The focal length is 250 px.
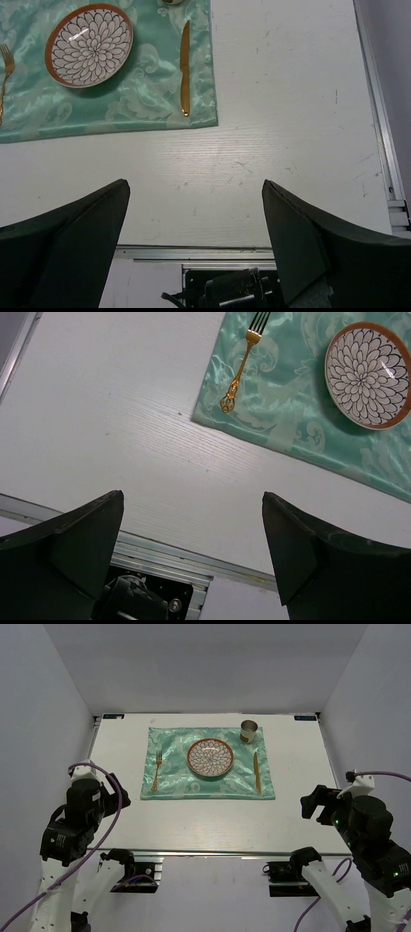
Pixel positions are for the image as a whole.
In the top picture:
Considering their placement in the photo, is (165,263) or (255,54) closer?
(165,263)

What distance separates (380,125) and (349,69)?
0.381ft

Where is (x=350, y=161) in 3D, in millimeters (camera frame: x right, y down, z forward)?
(240, 6, 414)

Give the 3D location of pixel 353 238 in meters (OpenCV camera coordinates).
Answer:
(0.039, 0.022, 0.066)

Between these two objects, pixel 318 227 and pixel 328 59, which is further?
pixel 328 59

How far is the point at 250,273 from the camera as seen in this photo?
291 millimetres

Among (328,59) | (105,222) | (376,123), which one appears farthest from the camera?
(328,59)

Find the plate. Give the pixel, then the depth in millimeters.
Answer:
[88, 44], 559 millimeters

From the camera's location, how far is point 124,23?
1.759 feet

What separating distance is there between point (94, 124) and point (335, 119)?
45.8 centimetres

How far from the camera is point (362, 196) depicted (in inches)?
15.72

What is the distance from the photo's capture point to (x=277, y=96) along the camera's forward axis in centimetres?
46.2

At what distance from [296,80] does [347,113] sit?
0.348ft

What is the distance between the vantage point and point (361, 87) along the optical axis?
43.8cm

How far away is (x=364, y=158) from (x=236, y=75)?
0.269 metres

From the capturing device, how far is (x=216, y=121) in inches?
18.34

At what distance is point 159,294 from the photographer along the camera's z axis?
41.7 cm

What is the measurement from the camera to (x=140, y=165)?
0.481 m
